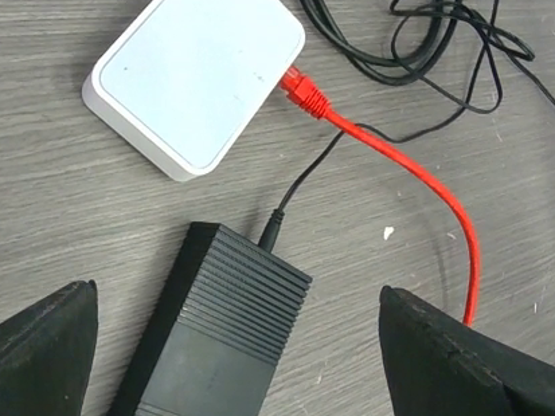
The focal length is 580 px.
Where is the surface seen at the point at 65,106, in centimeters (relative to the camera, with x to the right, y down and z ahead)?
(-9.6, -4.6, 25.9)

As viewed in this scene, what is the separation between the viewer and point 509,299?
0.464 metres

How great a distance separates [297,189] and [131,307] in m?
0.119

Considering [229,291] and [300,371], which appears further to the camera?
[300,371]

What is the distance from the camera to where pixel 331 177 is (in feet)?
1.161

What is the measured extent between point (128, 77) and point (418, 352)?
0.185 meters

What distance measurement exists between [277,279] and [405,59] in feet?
0.609

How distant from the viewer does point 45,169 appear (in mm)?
253

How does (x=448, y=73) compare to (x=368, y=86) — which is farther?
(x=448, y=73)

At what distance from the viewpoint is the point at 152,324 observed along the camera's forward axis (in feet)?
0.900

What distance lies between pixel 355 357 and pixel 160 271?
0.479ft

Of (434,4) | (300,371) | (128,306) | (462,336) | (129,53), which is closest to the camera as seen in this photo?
(462,336)

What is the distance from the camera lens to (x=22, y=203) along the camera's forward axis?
0.809 ft

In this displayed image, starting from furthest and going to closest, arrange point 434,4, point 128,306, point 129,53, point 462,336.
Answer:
point 434,4
point 128,306
point 129,53
point 462,336

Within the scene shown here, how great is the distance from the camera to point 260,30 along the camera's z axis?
28.9 cm

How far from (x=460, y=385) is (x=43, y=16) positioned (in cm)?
23.8

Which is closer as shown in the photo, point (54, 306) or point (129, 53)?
point (54, 306)

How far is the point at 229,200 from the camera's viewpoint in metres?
0.310

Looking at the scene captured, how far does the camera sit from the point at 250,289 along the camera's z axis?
0.284 m

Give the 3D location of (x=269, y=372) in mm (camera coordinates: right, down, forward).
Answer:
(-5, 83, 292)

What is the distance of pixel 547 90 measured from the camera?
0.502 m

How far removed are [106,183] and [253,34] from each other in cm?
10.2

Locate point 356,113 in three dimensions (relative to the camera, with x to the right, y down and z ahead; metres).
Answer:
(0.049, -0.059, 0.368)
